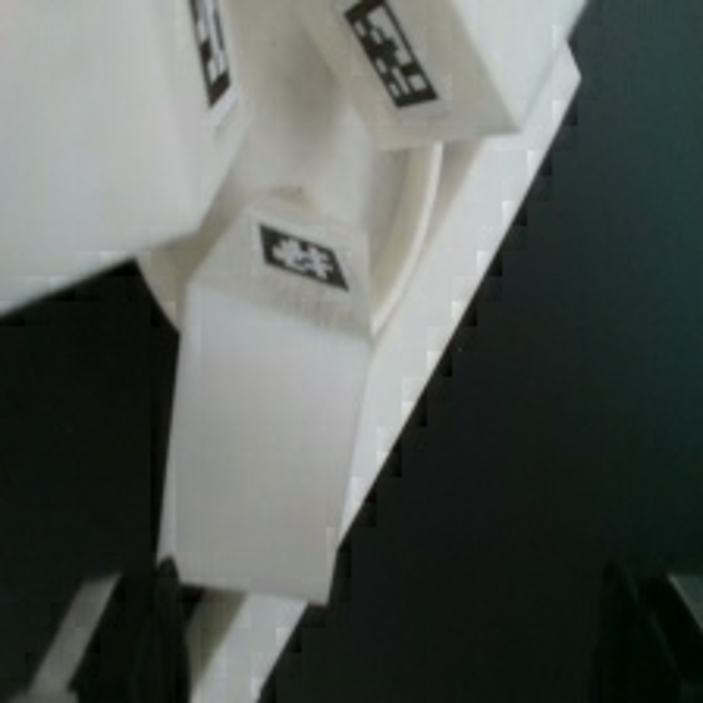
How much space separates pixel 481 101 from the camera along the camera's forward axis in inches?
3.92

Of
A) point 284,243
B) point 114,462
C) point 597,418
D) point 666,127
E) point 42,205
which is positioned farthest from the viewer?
point 597,418

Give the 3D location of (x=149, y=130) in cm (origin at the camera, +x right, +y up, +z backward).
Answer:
(-3.3, 2.0, -8.0)

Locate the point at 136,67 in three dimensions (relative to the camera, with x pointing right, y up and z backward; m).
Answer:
(-0.034, 0.024, -0.078)

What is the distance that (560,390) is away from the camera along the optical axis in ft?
0.760

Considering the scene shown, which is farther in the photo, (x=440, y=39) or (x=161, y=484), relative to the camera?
(x=161, y=484)

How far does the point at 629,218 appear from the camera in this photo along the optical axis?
220 millimetres

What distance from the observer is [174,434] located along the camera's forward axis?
90mm

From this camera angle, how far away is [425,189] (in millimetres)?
160

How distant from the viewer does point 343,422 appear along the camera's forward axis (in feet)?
0.316

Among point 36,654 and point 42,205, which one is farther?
point 36,654

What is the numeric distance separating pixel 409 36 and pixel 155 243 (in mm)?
57

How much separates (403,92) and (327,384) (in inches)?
2.01

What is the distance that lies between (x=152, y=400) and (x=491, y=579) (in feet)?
0.542

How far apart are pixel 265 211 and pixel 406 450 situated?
109 mm

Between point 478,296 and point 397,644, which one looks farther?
point 397,644

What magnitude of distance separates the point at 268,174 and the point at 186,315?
87 mm

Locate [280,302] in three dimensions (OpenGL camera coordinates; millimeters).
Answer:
(-14, 5, -93)

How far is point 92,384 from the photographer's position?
180mm

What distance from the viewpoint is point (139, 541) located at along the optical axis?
19.8cm

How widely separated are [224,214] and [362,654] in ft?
0.452

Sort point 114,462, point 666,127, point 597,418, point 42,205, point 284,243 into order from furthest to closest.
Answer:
point 597,418, point 666,127, point 114,462, point 284,243, point 42,205

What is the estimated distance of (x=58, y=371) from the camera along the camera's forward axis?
0.176 meters
